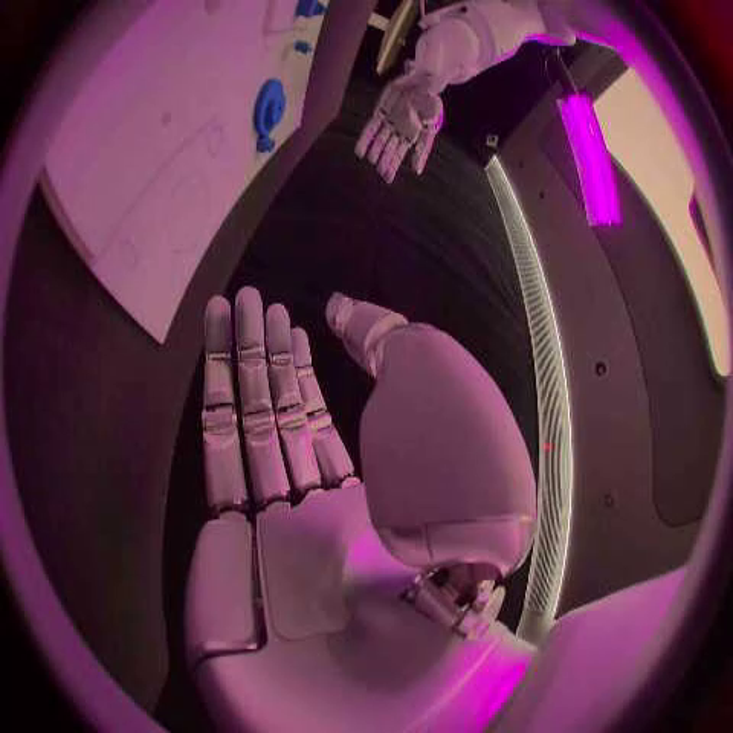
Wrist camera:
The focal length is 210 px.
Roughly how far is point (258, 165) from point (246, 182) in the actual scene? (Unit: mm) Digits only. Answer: 34
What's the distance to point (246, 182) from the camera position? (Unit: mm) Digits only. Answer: 216
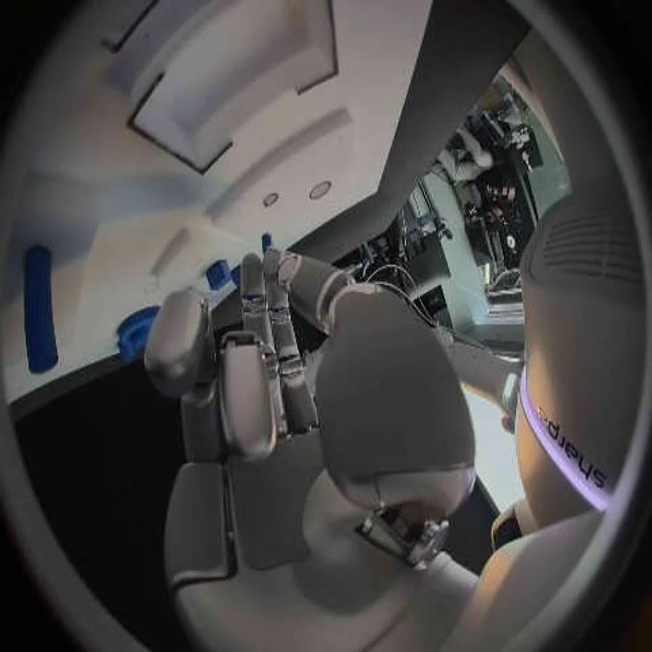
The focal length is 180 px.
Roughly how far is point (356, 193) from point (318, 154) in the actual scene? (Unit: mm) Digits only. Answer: 119
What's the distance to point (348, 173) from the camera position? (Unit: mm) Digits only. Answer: 158
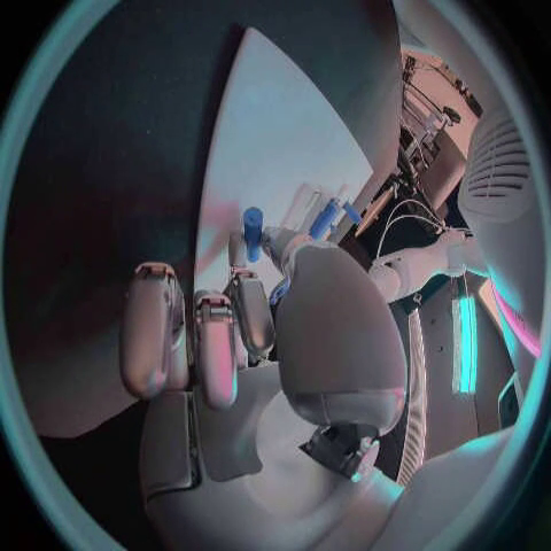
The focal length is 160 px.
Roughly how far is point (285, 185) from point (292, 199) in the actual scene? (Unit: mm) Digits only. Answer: 26
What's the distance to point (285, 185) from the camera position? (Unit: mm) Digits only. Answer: 134
